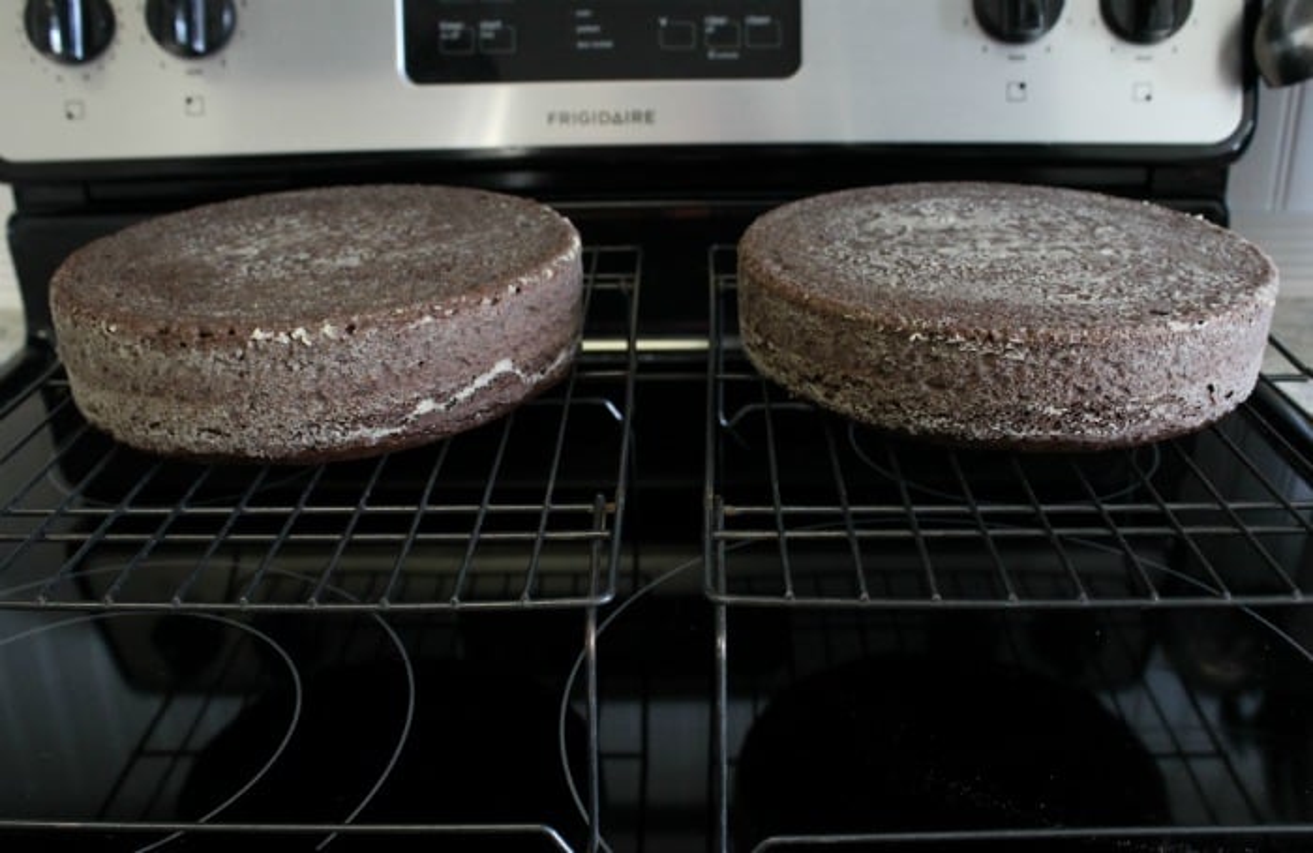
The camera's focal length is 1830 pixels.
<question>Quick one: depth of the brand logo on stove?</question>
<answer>108.1cm</answer>
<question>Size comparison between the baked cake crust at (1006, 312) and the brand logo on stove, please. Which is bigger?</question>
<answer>the baked cake crust</answer>
